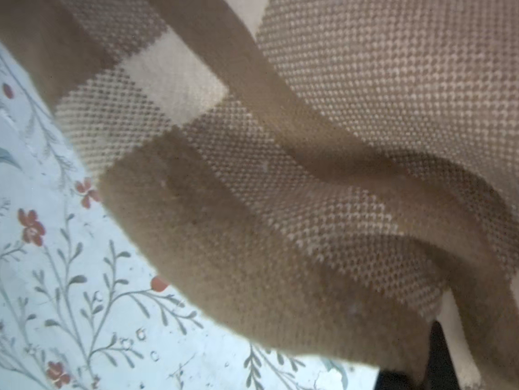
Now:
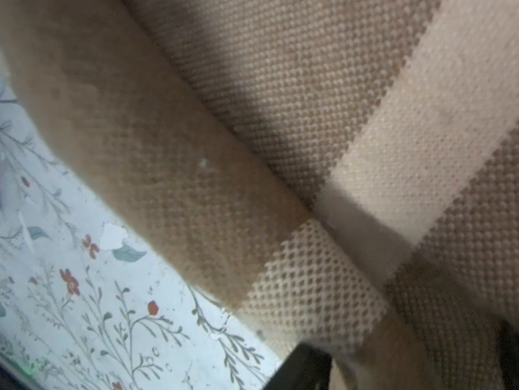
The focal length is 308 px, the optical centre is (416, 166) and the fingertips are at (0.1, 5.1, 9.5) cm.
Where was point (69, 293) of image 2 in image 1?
[23, 240]
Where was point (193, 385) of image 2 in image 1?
[186, 381]
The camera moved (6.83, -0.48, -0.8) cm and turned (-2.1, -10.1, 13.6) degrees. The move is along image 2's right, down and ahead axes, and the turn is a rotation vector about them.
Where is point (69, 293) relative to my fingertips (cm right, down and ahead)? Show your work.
In image 1: (23, 240)
Lens distortion: small
Corrected for the turn = (23, 240) rotated by (2.1, 10.1, -13.6) degrees = (164, 285)
Parallax in x = 164 − 69 = 95 px
Pixels from centre = 164 − 416 = -252 px
Depth = (focal length × move right − pixels from centre × move ahead) / parallax = (308 × 6.83 − (-252) × (-0.8)) / 95 = (2103.64 − 201.6) / 95 = 1902.04 / 95 = 20.0 cm
Right of the camera ≈ -22.7 cm
Down from the camera ≈ 7.7 cm
From the fingertips = (right, down, depth) − fingertips = (-22.7, 7.7, 20.0) − (0.1, 5.1, 9.5) = (-22.8, 2.6, 10.5) cm
Between the fingers? no
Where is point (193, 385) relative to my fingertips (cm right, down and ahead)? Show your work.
In image 1: (186, 381)
Lens distortion: small
Corrected for the turn = (186, 381) rotated by (2.1, 10.1, -13.6) degrees = (312, 383)
Parallax in x = 312 − 193 = 119 px
Pixels from centre = 312 − 416 = -104 px
Depth = (focal length × move right − pixels from centre × move ahead) / parallax = (308 × 6.83 − (-104) × (-0.8)) / 119 = (2103.64 − 83.2) / 119 = 2020.44 / 119 = 17.0 cm
Right of the camera ≈ -12.4 cm
Down from the camera ≈ 11.3 cm
From the fingertips = (right, down, depth) − fingertips = (-12.4, 11.3, 17.0) − (0.1, 5.1, 9.5) = (-12.5, 6.2, 7.5) cm
Between the fingers? no
